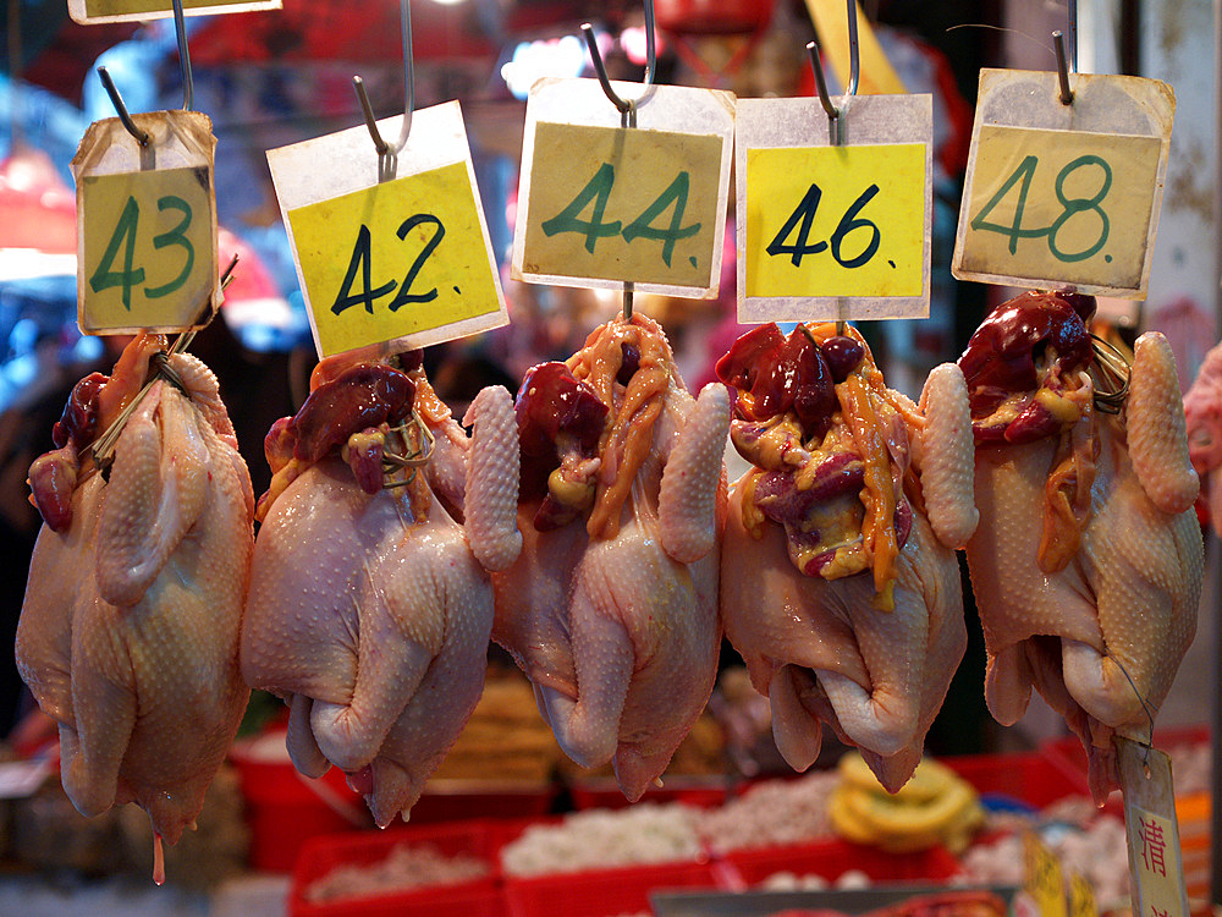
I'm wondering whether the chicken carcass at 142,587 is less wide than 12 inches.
Yes
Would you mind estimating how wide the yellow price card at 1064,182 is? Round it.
5 inches
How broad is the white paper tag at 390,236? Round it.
5 inches
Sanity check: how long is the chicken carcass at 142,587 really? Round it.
12 inches
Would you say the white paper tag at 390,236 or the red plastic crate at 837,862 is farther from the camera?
The red plastic crate
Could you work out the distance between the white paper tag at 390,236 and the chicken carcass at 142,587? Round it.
11 inches
